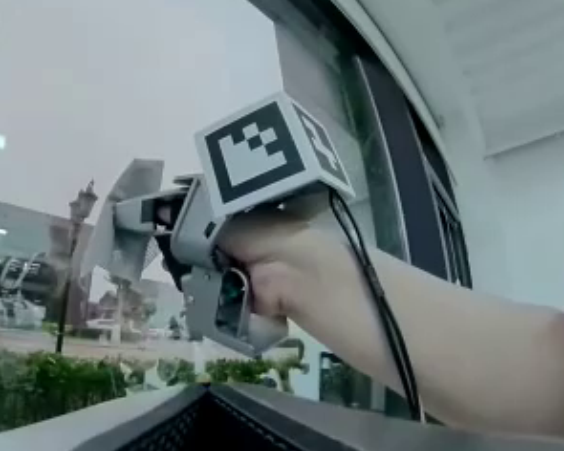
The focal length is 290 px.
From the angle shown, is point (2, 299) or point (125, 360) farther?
point (125, 360)

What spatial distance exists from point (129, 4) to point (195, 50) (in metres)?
0.226

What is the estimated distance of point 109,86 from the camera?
0.531 metres

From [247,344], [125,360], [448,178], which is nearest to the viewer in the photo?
[247,344]

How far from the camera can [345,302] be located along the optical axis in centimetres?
17.2

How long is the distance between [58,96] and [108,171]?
0.193m

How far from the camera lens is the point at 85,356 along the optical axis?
385 millimetres

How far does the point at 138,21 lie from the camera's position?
1.999ft

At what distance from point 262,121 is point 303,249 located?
8.1 cm

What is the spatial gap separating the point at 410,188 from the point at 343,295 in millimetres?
1032

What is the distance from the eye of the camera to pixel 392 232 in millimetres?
1072

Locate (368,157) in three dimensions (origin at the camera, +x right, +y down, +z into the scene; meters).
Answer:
(0.362, -0.281, 1.229)

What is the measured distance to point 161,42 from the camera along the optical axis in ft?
2.158

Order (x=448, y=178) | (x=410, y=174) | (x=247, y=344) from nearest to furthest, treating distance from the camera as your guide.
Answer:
1. (x=247, y=344)
2. (x=410, y=174)
3. (x=448, y=178)

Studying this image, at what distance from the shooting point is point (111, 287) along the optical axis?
45.1cm

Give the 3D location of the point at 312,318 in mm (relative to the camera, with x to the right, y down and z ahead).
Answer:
(21, 57, 180)

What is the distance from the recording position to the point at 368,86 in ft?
4.290

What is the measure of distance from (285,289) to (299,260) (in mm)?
20

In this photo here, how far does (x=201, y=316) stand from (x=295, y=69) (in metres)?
1.181

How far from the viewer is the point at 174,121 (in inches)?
25.64

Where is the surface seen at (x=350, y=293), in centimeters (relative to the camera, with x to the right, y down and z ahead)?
(4.1, 3.9, 17.2)

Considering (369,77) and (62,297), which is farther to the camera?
(369,77)

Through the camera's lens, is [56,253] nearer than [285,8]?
Yes
